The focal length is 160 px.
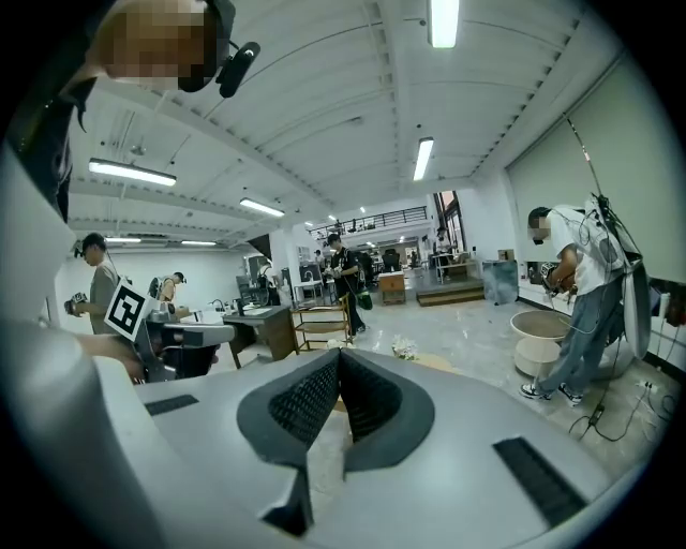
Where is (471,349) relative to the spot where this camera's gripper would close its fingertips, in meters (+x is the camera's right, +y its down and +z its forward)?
(1.459, 0.840, 1.338)

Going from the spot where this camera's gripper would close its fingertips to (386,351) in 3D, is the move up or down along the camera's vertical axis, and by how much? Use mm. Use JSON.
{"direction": "down", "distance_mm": 973}

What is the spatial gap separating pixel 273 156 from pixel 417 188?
326.0 centimetres

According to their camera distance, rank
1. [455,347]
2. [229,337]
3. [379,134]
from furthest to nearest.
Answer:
[379,134]
[455,347]
[229,337]

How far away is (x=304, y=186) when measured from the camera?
2948 mm

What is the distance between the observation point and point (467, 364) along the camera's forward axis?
1.243 metres

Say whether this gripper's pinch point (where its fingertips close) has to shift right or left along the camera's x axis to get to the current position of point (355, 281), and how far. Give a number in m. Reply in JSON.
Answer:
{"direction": "right", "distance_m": 0.183}

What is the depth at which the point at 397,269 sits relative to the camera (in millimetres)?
4485

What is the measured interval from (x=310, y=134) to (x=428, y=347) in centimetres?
309.2

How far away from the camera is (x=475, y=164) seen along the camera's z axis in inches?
97.88

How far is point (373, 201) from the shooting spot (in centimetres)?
399.7

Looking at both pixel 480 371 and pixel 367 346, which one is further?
pixel 367 346

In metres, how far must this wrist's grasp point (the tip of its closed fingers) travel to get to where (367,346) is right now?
2.249

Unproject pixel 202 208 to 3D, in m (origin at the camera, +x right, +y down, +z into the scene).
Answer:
(-2.869, -1.259, 2.569)

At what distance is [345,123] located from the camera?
162.4 centimetres

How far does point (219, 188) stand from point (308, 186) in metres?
1.709

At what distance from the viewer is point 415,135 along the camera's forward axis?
185.1 cm

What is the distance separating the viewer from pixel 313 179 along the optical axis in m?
2.873

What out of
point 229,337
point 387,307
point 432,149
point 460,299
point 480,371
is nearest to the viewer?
point 229,337

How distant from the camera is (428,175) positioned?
3049 millimetres

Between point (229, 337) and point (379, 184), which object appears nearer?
point (229, 337)

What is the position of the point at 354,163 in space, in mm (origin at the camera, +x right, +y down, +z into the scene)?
(200, -1865, 2529)

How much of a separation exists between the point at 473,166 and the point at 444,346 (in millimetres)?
3657

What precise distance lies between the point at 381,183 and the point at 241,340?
13.040ft

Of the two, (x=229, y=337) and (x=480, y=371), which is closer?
(x=229, y=337)

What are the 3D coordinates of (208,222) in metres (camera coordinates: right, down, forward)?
(-3.589, -1.277, 3.510)

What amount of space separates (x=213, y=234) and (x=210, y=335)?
5.464m
